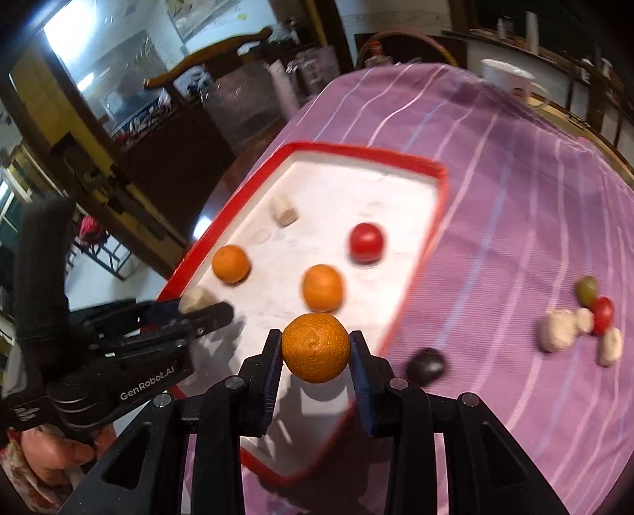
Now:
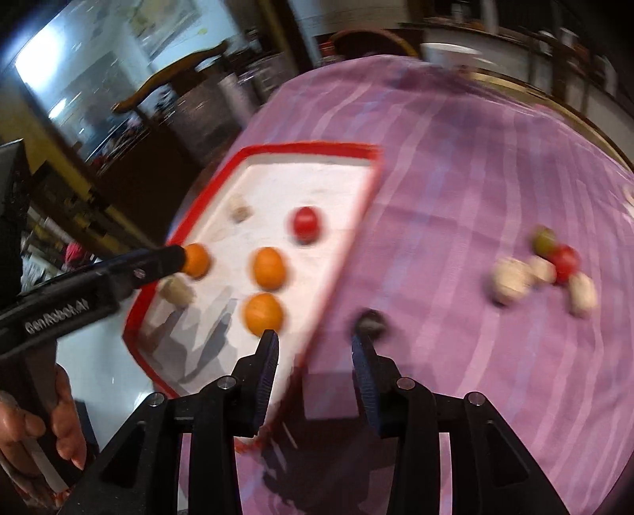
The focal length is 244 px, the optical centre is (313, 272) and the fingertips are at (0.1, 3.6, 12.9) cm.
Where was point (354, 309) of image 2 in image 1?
[415, 345]
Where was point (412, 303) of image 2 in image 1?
[469, 344]
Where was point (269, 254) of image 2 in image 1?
[324, 272]
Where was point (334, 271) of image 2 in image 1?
[395, 299]
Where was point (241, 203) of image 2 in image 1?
[287, 204]
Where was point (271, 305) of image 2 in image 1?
[328, 333]
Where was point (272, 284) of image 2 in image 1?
[327, 306]
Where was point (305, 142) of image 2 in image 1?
[361, 146]
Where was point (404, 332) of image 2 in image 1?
[460, 374]
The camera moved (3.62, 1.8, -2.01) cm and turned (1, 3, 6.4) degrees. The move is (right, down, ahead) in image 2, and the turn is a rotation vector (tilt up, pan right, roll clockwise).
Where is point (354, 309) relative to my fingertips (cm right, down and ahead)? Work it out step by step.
Same point in image 1: (415, 345)
Lens distortion: too large to triangulate
Depth ≈ 18.0 cm
Right of the camera = (x - centre x) × depth / focal length = (354 - 313) × 18.0 / 244 = 3.0 cm
Down from the camera = (y - centre y) × depth / focal length = (309 - 272) × 18.0 / 244 = 2.7 cm
From the fingertips = (right, down, depth) - fingertips = (3.0, 2.7, 18.0) - (0.1, 3.6, 12.9) = (2.9, -0.9, 5.1) cm
Between the fingers? no
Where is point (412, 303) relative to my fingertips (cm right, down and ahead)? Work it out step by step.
Same point in image 1: (469, 344)
Lens distortion: too large to triangulate
Depth ≈ 16.9 cm
Right of the camera ≈ 7.4 cm
Down from the camera ≈ 2.3 cm
From the fingertips = (right, down, depth) - fingertips = (7.4, 2.3, 16.9) - (0.1, 3.6, 12.9) = (7.3, -1.3, 4.0) cm
Between the fingers? no
